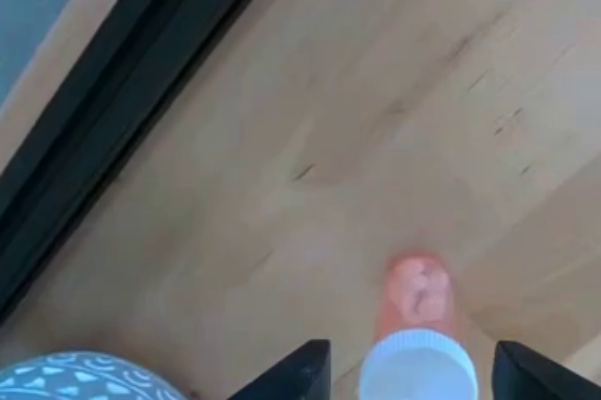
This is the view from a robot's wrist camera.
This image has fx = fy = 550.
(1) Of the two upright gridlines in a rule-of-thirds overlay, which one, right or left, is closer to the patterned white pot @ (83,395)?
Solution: Left.
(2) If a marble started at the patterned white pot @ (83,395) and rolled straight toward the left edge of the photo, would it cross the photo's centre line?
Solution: No.
